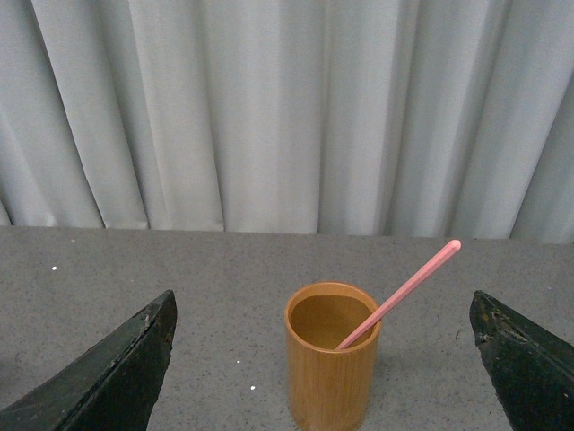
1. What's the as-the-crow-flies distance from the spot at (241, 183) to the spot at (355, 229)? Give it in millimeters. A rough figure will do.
223
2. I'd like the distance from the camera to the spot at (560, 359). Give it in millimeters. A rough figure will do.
72
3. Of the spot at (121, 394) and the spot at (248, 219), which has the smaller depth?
spot at (121, 394)
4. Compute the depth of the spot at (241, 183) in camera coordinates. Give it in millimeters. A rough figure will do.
618
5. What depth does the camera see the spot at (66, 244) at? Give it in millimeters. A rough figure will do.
612
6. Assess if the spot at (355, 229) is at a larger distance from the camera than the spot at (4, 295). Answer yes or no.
Yes.
